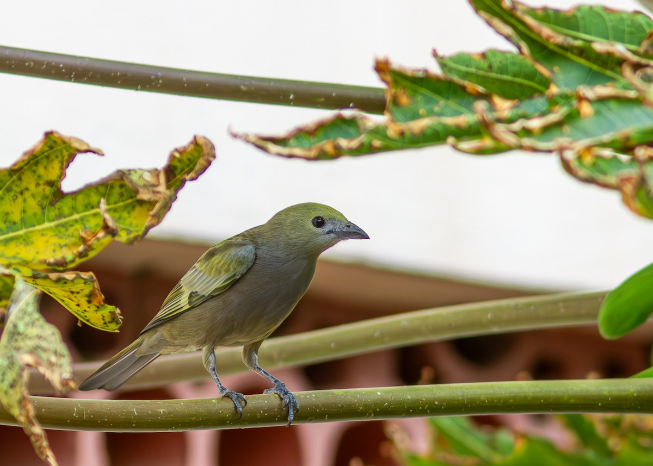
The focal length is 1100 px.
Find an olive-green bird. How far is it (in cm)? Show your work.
Location: (236, 297)
Edges: (79, 389), (342, 215)
Size in pixels = sqrt((342 - 79)^2 + (389 - 215)^2) = 315 px
True size ≈ 16.9 cm
Depth = focal length * true size / size in pixels = 1100 * 16.9 / 315 = 59.0 cm
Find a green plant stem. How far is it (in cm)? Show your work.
Location: (375, 335)
Edges: (30, 390), (602, 299)
Size in pixels = sqrt((602 - 30)^2 + (390 - 299)^2) = 579 px
True size ≈ 28.8 cm
Depth = focal length * true size / size in pixels = 1100 * 28.8 / 579 = 54.7 cm
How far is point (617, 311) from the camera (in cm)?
47.5
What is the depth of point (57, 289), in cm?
43.8
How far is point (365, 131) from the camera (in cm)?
41.4
